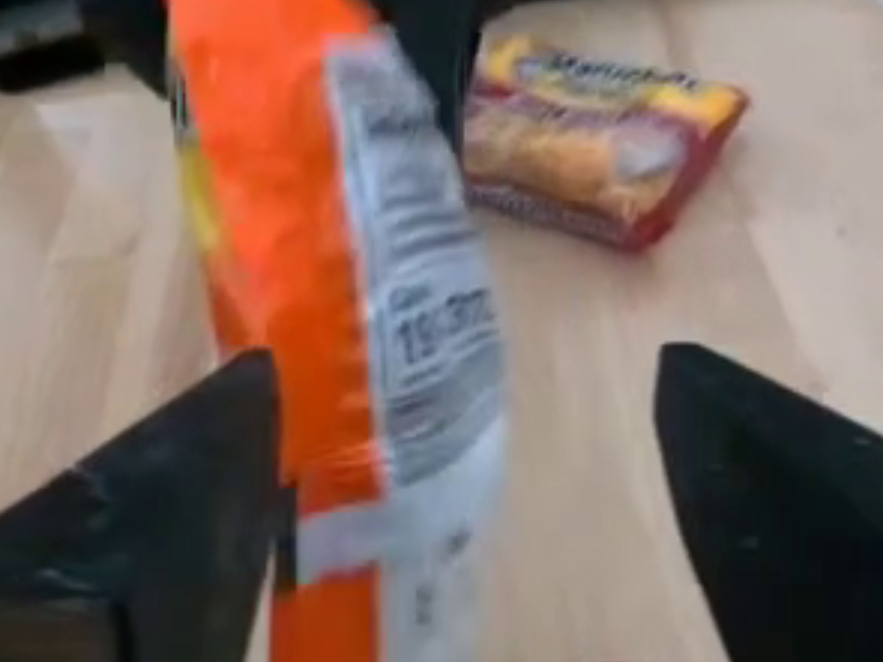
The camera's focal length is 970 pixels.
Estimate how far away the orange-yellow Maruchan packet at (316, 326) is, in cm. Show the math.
Actual size ≈ 3.4 cm
Endpoints: (221, 341), (488, 301)
Apparent size = √((488 - 221)² + (341 - 301)²) = 270 px
Distance from the camera = focal length · actual size / apparent size = 970 · 3.4 / 270 = 12.2 cm
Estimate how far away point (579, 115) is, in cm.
43.2
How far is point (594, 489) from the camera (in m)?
0.335
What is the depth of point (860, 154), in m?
0.436
